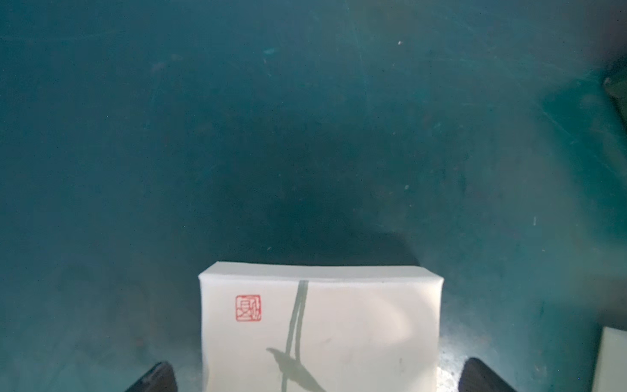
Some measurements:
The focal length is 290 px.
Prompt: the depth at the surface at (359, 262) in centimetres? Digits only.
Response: 12.4

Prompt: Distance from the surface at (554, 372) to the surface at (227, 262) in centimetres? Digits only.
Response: 15.5

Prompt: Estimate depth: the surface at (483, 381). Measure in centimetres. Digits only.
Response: 7.9

